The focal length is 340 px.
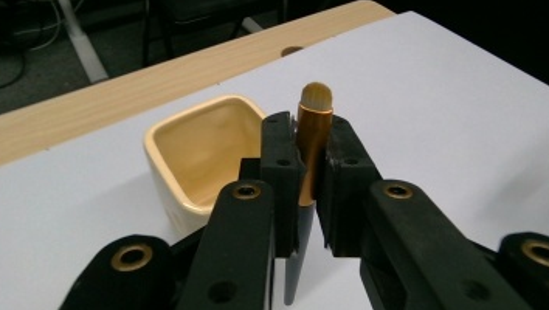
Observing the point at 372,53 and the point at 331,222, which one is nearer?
the point at 331,222

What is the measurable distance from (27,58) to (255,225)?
70.24 inches

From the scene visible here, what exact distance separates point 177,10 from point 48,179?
0.793 m

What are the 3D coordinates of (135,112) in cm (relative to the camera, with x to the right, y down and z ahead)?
(-17.2, -5.3, 41.8)

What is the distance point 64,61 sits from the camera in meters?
1.439

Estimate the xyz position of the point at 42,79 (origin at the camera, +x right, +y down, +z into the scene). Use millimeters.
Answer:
(-940, -306, 1363)

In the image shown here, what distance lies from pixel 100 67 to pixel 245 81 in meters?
1.191

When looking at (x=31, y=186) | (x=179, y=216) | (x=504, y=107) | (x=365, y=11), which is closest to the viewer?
(x=179, y=216)

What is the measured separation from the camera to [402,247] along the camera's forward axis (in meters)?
0.061

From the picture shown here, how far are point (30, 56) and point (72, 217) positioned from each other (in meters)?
1.515

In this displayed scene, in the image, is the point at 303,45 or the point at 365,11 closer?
the point at 303,45

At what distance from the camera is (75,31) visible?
4.804ft

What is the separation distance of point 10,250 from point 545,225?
486 mm

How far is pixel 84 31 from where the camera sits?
159.0 cm

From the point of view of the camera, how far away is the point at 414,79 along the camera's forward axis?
458mm

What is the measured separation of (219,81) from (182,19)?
617 mm

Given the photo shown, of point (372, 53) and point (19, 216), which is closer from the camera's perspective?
point (19, 216)

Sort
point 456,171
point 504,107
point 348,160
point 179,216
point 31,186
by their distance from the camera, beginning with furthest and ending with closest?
point 504,107, point 456,171, point 31,186, point 179,216, point 348,160

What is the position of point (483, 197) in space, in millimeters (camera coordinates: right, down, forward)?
(216, 44, 344)

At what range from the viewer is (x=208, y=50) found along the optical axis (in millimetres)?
508

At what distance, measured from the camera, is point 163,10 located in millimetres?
994

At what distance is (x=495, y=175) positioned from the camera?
362 mm

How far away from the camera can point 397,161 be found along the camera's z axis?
36.5 centimetres
